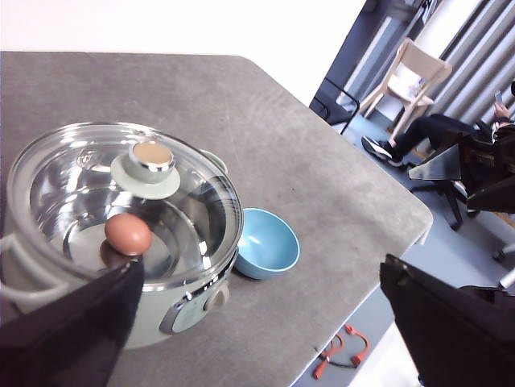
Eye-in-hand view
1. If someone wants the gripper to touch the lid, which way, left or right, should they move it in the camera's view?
Left.
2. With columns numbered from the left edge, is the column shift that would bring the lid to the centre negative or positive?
Positive.
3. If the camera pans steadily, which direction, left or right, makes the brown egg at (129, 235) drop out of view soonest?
Right.
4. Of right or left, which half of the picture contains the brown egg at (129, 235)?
Left.
